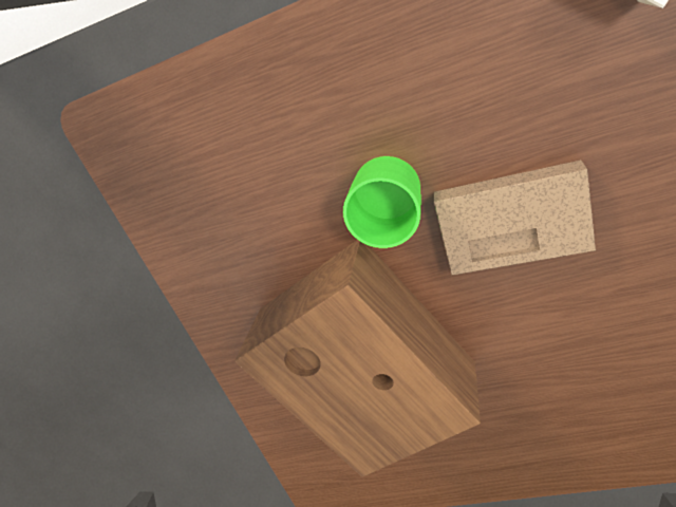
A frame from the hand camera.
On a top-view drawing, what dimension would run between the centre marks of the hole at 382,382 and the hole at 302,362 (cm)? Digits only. 5
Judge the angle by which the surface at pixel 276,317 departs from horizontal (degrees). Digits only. 90
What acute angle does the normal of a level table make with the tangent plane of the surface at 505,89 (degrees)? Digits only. 90
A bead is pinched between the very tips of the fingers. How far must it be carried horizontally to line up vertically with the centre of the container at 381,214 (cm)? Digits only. 4
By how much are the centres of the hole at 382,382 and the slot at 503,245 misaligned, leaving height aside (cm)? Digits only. 10
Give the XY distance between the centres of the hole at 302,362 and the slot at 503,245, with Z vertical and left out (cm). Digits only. 14
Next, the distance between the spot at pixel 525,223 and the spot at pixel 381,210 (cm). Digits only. 9
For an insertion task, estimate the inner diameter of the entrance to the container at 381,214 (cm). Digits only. 4
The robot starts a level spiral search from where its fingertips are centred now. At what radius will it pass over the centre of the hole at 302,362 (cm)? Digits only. 15
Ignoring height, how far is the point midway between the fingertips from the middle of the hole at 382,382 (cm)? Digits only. 14
